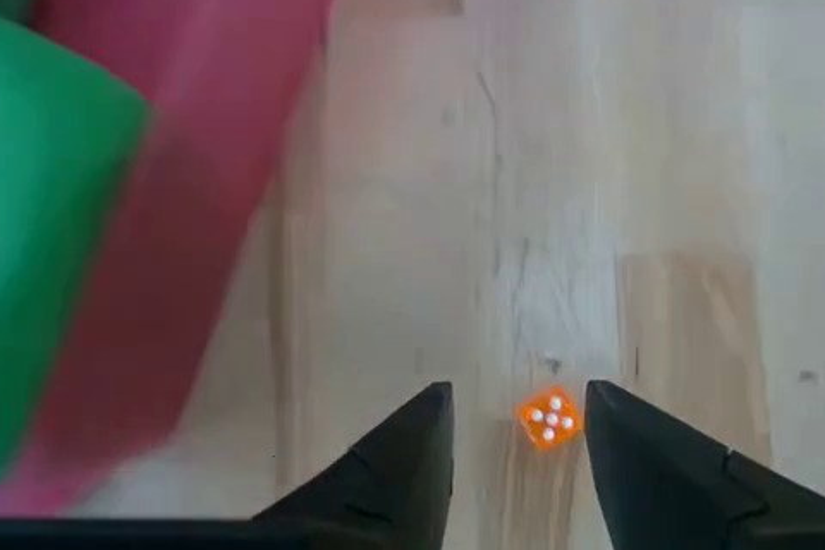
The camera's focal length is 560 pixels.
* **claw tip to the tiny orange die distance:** 5.3 cm
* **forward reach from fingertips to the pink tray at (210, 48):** 9.1 cm
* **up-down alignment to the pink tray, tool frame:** Up: 7.1 cm
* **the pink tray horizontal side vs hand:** Left
